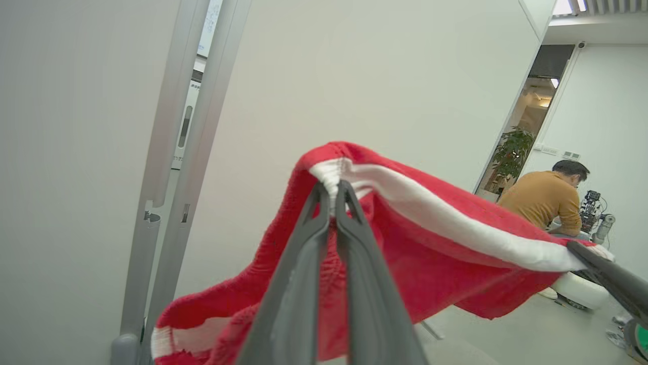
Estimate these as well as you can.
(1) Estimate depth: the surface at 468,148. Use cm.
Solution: 79.5 centimetres
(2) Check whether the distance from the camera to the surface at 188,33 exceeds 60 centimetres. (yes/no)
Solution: No
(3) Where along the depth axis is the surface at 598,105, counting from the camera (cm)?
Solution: 256.2 centimetres
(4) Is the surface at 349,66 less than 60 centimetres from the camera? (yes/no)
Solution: Yes
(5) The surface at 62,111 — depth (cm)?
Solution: 28.3 centimetres
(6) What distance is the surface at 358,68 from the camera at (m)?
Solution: 0.483 metres
